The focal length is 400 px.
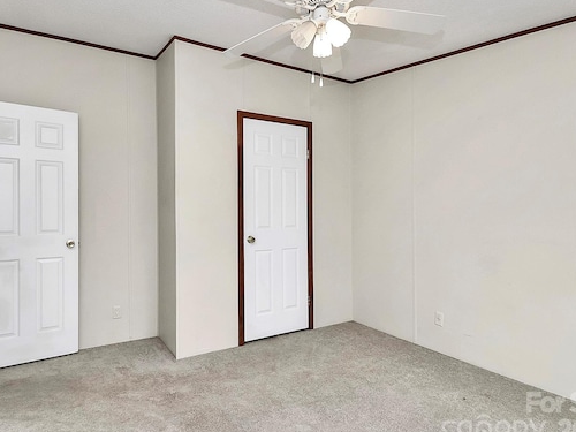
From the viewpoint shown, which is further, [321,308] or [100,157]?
[321,308]

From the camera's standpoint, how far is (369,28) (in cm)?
302

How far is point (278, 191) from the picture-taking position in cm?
383

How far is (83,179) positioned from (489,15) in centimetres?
333

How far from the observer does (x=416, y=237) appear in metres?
3.70

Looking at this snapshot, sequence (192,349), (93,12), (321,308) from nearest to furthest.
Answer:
(93,12)
(192,349)
(321,308)

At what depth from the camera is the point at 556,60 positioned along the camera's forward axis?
279 centimetres

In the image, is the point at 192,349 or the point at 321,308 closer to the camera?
the point at 192,349

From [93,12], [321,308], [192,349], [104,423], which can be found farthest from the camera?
[321,308]

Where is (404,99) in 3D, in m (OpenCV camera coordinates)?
(1.10, -1.09, 3.78)

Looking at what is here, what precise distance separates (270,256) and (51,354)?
197 centimetres

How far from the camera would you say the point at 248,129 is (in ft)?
11.8

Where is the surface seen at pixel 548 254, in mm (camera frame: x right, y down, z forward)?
(1817, 265, 2844)

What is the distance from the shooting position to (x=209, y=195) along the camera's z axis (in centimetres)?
338

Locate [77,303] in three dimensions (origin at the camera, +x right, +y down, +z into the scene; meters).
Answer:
(-1.73, 0.72, 3.24)

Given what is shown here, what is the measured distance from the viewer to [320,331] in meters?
4.03

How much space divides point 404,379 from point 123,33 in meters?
3.42

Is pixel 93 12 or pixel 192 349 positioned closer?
pixel 93 12

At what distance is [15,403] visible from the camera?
2.47 m

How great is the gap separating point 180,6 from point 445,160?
2.41 m

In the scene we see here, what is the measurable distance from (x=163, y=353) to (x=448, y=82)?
10.9 ft

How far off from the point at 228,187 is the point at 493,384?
2.54 metres

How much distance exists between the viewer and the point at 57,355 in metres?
3.17
